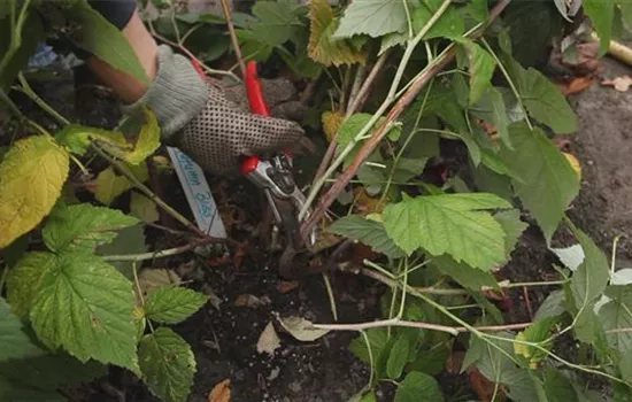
Say the depth of point column 517, row 260. Use meters. A rough figure will do.
1.4
Guess how far the red handled pruning shears is from the lens. Use meters. A rough figure will do.
1.3
I need the actual distance from the green stem at column 149, row 193 to the gray glove at column 210, row 118, not the on-screen one. Use meters. A rough figure will do.
0.1
